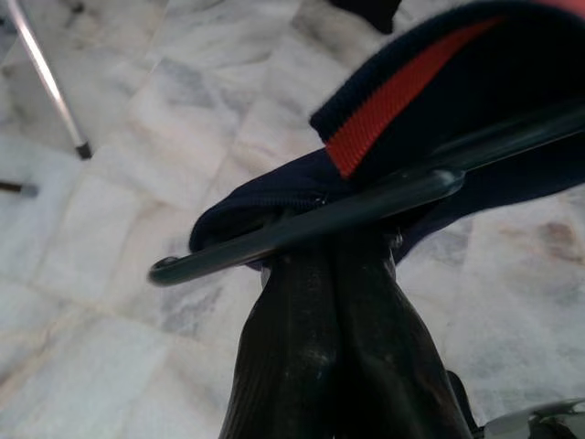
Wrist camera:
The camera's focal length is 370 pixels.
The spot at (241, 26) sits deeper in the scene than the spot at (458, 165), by eighty-six centimetres.
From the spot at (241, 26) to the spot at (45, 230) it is sixty-six centimetres.
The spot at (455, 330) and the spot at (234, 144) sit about sixty-two centimetres from each other.
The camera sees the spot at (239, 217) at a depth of ten centimetres.
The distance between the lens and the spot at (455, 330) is seventy-five centimetres.
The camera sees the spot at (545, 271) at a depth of eighty-three centimetres.
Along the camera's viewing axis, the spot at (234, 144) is eighty-three centimetres out.
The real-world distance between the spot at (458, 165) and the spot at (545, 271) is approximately ninety-four centimetres.
